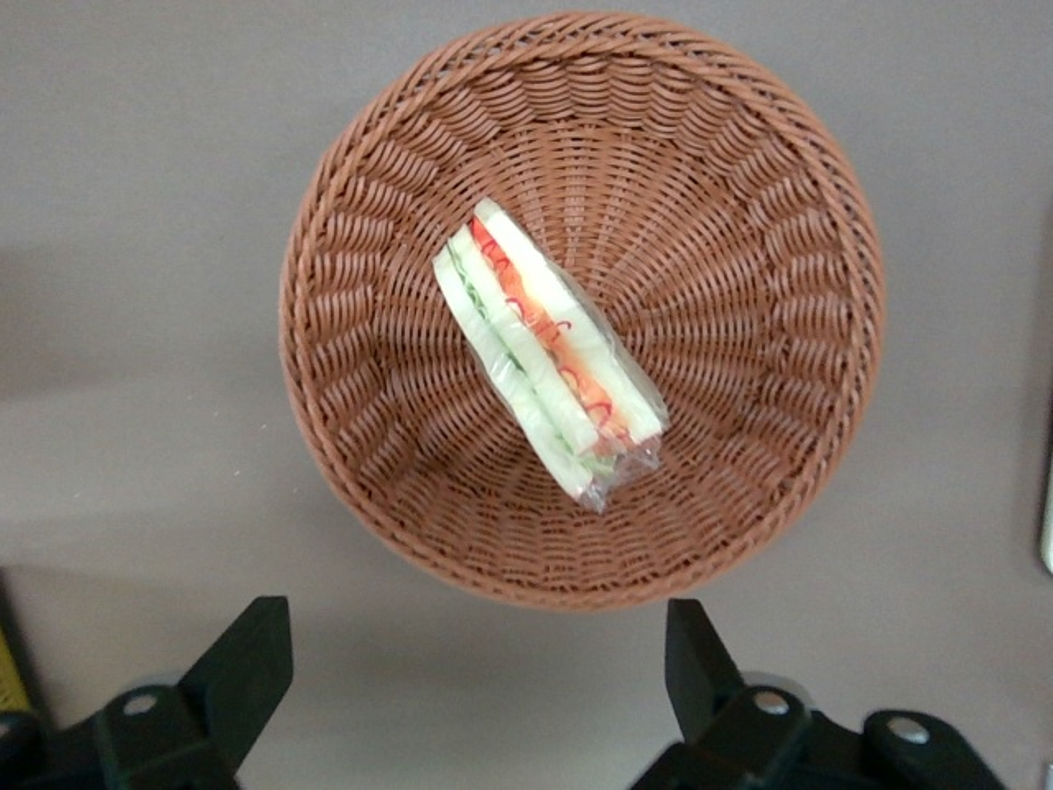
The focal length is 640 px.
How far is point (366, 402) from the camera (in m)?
0.350
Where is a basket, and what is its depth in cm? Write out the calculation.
Pixel: (757, 198)
Endpoints: (280, 311), (882, 311)
Size in the image = 882 - 280 = 602 px
Physical size ~ 28.6 cm
Distance from the camera = focal length * physical size / size in the image = 640 * 28.6 / 602 = 30.4 cm
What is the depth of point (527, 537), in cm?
37.3
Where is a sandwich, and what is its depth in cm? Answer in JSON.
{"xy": [547, 351], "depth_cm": 27.0}
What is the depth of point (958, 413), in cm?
37.7
